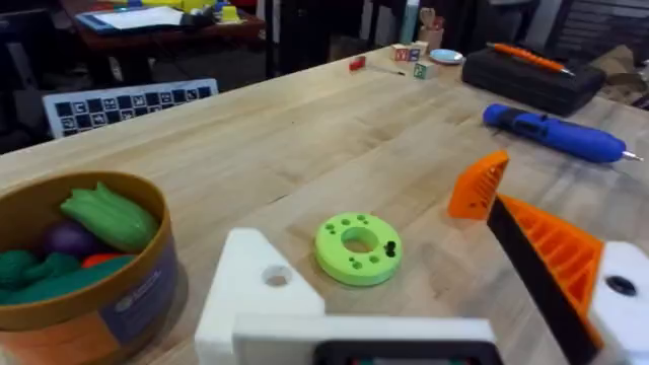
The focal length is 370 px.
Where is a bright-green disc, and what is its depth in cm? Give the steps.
Location: (361, 269)
Endpoints: (315, 248), (401, 248)
Size in pixels = 401 − 315 = 86 px
Actual size ≈ 8.6 cm
Distance from the camera = focal length × actual size ÷ size in pixels = 370 × 8.6 ÷ 86 = 37.0 cm
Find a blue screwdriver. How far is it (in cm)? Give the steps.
Location: (589, 143)
Endpoints: (559, 149), (568, 121)
Size in pixels = √((568 − 559)² + (149 − 121)²) = 29 px
Actual size ≈ 4.5 cm
Distance from the camera = focal length × actual size ÷ size in pixels = 370 × 4.5 ÷ 29 = 57.4 cm
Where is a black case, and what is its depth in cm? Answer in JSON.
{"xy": [551, 90], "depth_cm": 69.0}
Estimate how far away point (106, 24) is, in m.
1.291
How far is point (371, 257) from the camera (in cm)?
36.3
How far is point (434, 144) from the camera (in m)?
0.586
